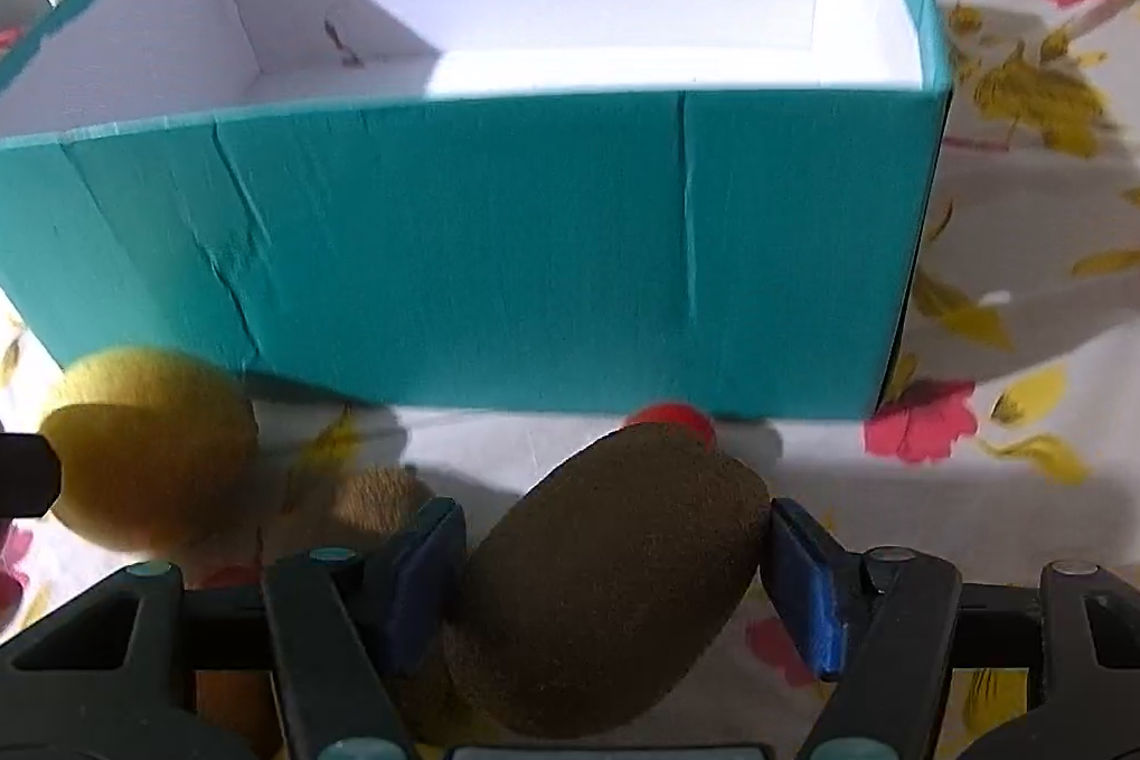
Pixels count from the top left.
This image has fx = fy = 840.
After a quarter turn clockwise, is the yellow round fruit at column 152, row 433 below or above the kiwi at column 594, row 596?
=> above
Suppose you list the objects from nearest to farthest relative to the camera. Is the yellow round fruit at column 152, row 433 listed earlier than the kiwi?
=> no
Does the yellow round fruit at column 152, row 433 fail to be farther from the camera than the kiwi?
=> no
At the same distance, could all of the teal box at column 570, row 120 be captured in a frame sized to just contain the kiwi?
=> no
A case fits the teal box at column 570, row 120 snugly. Would there be room to spare if the kiwi were put in it instead?
=> yes
If the yellow round fruit at column 152, row 433 tows the kiwi behind it, which way is the pair heading in the image, right or left?
=> left
